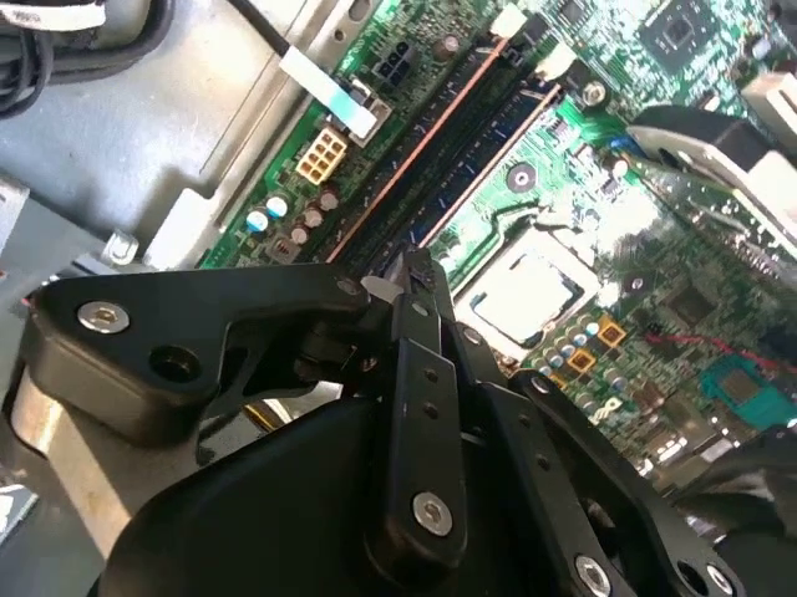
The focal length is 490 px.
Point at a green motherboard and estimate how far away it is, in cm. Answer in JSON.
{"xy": [607, 273], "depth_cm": 21.6}
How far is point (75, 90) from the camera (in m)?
0.188
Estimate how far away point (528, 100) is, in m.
0.160
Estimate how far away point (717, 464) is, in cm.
20.6
